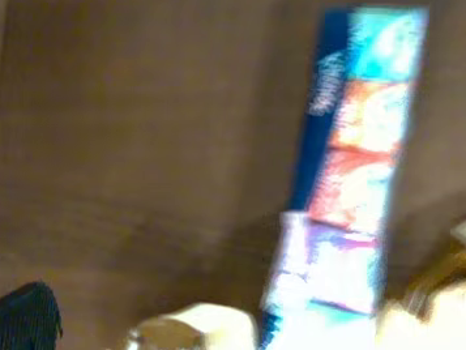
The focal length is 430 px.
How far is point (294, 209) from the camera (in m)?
0.299
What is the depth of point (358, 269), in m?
0.286
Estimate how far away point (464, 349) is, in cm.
28.8
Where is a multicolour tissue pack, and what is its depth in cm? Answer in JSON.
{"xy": [325, 282], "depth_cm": 28.8}
